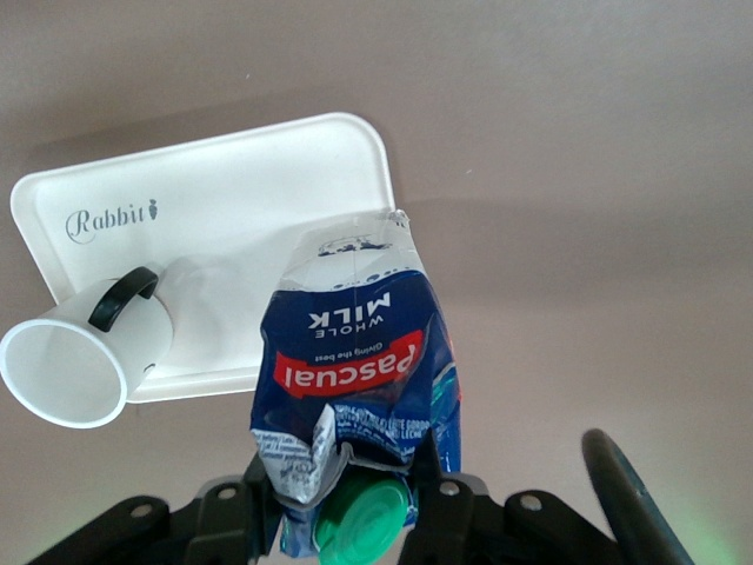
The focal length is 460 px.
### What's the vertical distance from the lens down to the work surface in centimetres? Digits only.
35.2

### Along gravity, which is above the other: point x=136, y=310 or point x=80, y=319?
point x=80, y=319

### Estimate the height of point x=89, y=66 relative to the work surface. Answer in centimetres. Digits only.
0.0

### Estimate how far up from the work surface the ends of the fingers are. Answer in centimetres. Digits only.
22.6

